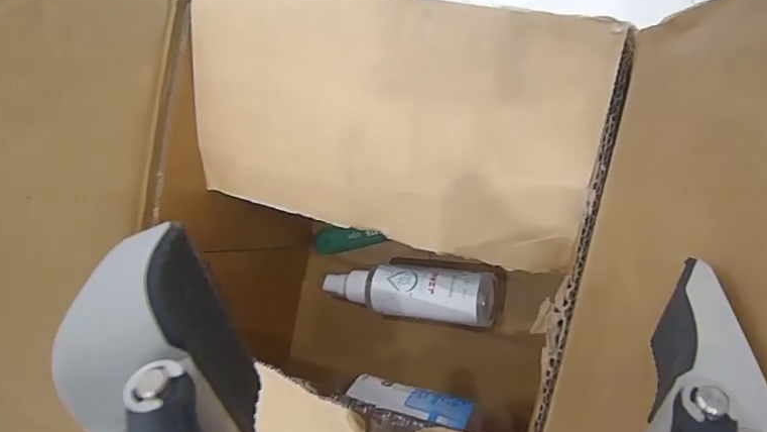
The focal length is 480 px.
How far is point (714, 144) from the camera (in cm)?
12.9
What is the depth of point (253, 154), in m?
0.273
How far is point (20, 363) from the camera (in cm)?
26.8
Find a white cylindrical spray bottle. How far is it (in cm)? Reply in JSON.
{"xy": [423, 294], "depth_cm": 34.9}
